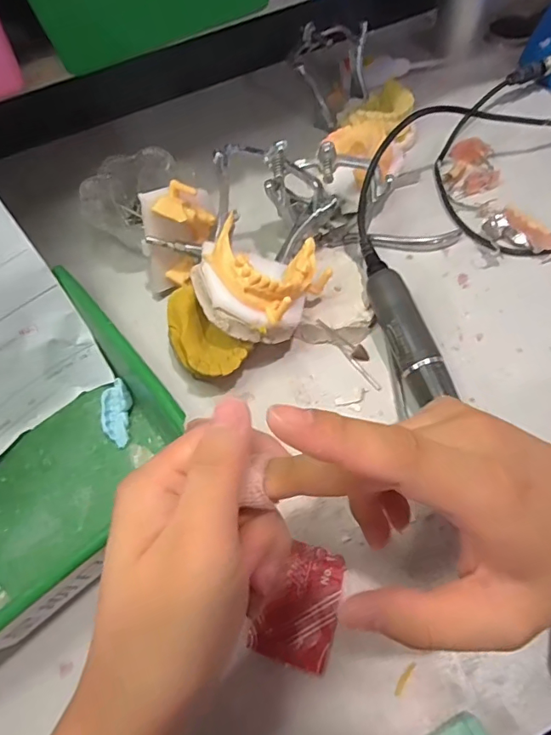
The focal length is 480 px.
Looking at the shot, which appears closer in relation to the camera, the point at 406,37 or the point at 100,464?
the point at 100,464

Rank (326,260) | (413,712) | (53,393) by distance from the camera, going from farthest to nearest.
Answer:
(326,260), (53,393), (413,712)

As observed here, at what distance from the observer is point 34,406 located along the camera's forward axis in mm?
326

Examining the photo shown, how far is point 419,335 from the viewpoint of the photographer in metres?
0.316

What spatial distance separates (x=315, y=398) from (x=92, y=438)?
0.148 meters

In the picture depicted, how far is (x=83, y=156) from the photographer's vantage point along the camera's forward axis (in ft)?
1.726

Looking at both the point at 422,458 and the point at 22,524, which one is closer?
the point at 422,458

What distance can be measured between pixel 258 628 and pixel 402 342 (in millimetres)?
188

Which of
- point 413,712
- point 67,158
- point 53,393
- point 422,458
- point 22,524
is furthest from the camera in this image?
point 67,158

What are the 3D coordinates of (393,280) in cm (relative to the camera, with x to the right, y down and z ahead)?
(8.1, -6.0, 33.3)

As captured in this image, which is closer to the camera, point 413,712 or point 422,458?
point 422,458

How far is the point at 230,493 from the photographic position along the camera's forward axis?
0.175 metres

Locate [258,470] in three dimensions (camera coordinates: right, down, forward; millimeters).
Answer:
(-7, 39, 185)

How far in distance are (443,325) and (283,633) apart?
0.225 metres

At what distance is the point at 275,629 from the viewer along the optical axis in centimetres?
25.6

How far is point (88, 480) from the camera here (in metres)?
0.304

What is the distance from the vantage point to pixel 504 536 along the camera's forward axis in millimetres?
164

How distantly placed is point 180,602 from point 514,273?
13.07 inches

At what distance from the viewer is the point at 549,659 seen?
0.246 m

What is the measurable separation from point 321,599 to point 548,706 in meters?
0.119

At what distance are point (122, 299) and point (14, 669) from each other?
9.72 inches

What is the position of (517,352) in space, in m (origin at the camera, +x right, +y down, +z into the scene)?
(0.166, -0.010, 0.332)

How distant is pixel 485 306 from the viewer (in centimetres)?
35.1
